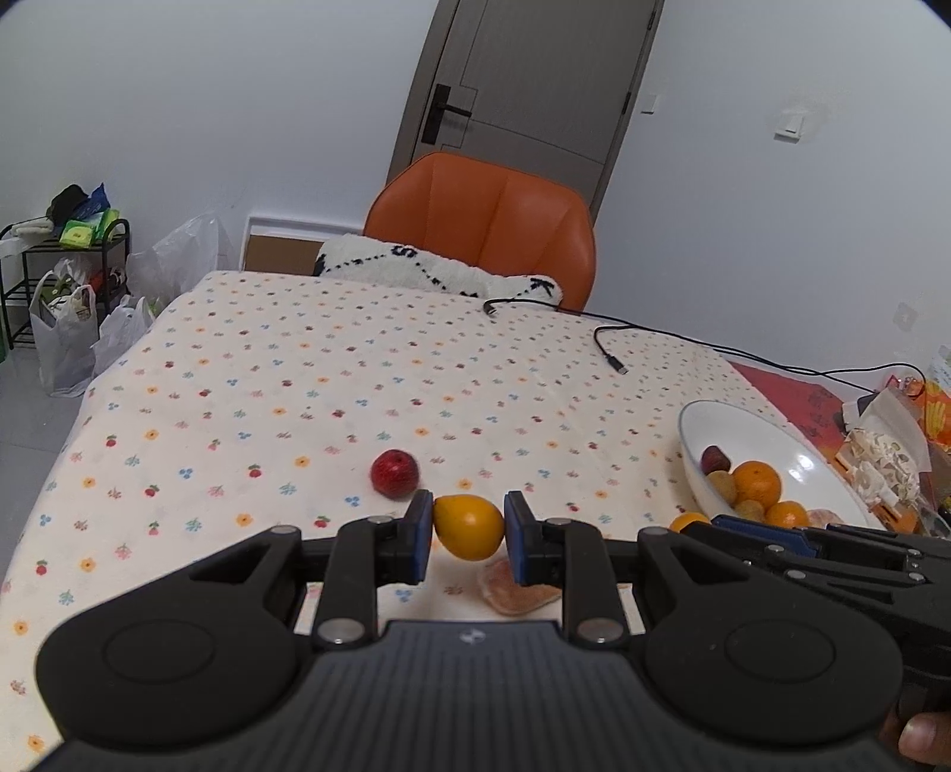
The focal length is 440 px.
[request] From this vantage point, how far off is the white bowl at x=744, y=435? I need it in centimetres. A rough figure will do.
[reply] It's roughly 35 centimetres from the lens.
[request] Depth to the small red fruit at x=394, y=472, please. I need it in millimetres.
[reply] Approximately 219 millimetres.
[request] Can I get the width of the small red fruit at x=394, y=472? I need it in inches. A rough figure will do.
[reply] Best guess: 1 inch.
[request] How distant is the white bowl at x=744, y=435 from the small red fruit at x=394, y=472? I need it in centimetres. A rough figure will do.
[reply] Approximately 32 centimetres.
